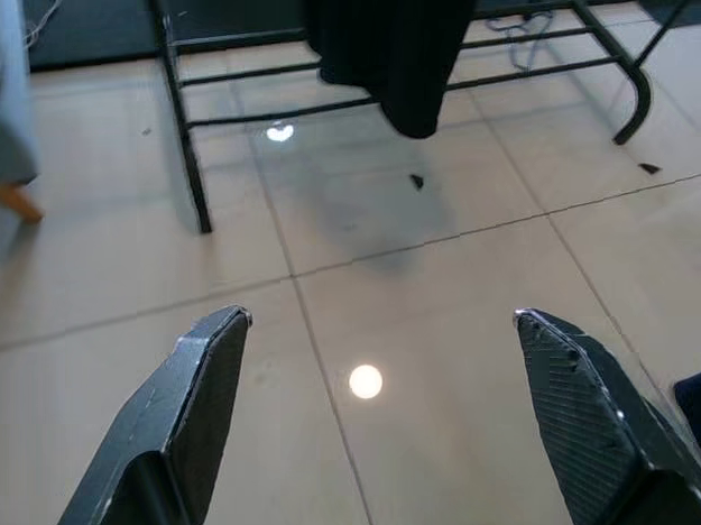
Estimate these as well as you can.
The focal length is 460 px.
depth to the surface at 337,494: 27.9 inches
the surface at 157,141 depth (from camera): 38.6 inches
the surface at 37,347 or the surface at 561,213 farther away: The surface at 561,213
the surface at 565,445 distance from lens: 3.4 inches
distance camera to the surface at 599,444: 2.9 inches
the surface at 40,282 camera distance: 32.5 inches
